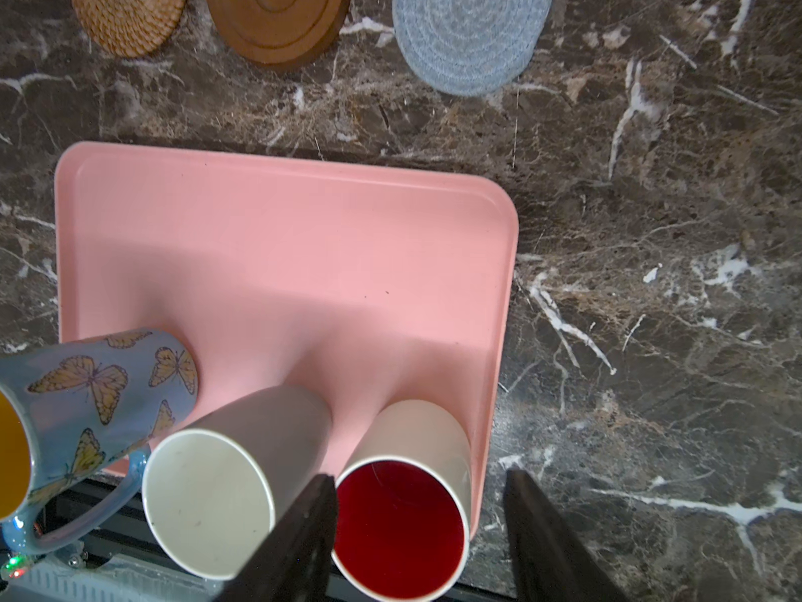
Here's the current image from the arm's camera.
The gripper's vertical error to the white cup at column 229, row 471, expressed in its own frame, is 11.4 centimeters down.
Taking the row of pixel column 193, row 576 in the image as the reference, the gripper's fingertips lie above it.
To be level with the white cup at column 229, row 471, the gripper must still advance 9.6 centimeters.
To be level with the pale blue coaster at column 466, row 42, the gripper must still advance 21.5 centimeters.
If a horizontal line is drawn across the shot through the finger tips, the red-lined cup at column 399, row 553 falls below it.
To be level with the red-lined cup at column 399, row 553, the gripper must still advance 6.5 centimeters.
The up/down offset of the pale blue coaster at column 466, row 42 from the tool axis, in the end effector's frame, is 13.0 centimeters up.
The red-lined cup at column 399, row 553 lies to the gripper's left.
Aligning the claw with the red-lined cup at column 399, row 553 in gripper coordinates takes 1.3 centimeters to the left and 15.0 centimeters down.
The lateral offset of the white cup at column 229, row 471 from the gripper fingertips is 13.0 centimeters to the left.
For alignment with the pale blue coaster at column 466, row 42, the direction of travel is right.
